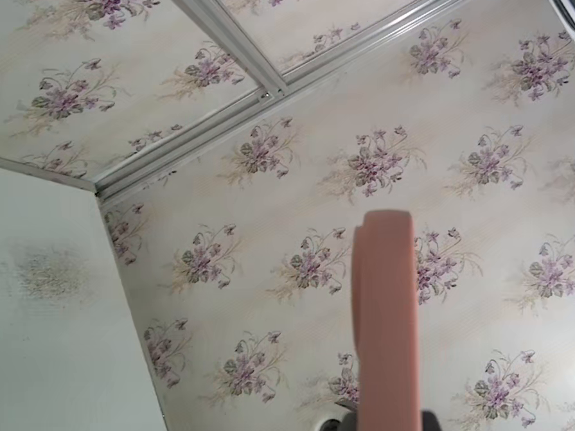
Estimate how far from the lens the surface at [80, 70] is. (Unit: meters) No need to be exact.
=> 0.70
Estimate the camera's range to the surface at [50, 236]. (Unit: meters) No need to be exact.
=> 0.77
Guess how far the surface at [226, 428] is from the lens. (Unit: meters) No need to be exact.
=> 0.85
which one closer to camera, the surface at [54, 407] or the surface at [243, 191]?
=> surface at [54, 407]
I want to know how far the surface at [408, 80] is from the camera. (Unit: meters) No need to be exact.
=> 0.81
Quick one: depth of the surface at [158, 178], in meters? No need to be exact.
=> 0.96
If you measured straight from the surface at [80, 70] to the surface at [226, 428] with a ruler, what would you get, in meters? No need to be exact.
=> 0.60
